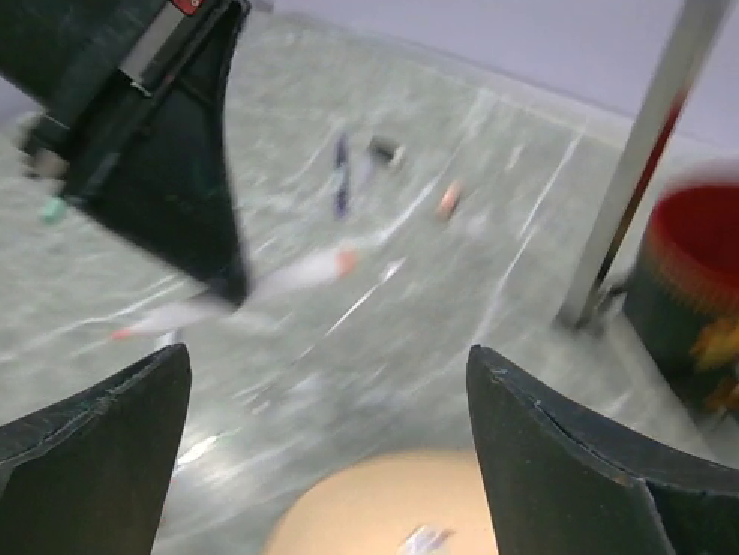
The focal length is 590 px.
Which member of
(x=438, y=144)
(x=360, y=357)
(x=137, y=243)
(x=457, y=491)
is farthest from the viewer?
(x=438, y=144)

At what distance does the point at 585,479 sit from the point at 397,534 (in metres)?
0.298

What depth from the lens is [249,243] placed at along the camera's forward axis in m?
0.527

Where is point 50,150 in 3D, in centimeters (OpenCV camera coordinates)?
(-10.8, -4.3, 19.5)

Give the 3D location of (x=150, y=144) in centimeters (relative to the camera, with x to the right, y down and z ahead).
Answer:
(-8.3, -5.0, 22.0)

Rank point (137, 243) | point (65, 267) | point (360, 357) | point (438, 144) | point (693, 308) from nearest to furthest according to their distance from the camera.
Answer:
1. point (137, 243)
2. point (693, 308)
3. point (360, 357)
4. point (65, 267)
5. point (438, 144)

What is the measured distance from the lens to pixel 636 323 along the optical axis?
386 mm

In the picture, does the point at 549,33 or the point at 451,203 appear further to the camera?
the point at 549,33

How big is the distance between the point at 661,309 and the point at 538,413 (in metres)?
0.292

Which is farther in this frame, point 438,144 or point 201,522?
point 438,144

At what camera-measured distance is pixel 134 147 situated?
8.53 inches

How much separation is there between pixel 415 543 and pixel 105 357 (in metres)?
0.272

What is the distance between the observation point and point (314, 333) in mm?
458

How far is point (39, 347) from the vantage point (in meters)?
0.457

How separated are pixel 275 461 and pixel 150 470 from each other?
283 millimetres

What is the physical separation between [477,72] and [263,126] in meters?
0.264

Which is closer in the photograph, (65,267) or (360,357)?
(360,357)

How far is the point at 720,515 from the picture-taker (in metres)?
0.047

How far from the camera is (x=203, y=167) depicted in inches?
9.30

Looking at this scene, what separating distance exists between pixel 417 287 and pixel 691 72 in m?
0.251

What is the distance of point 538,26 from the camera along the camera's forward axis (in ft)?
2.153

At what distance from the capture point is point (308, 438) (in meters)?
0.399

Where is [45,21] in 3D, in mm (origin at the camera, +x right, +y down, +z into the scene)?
(-110, -86, 195)
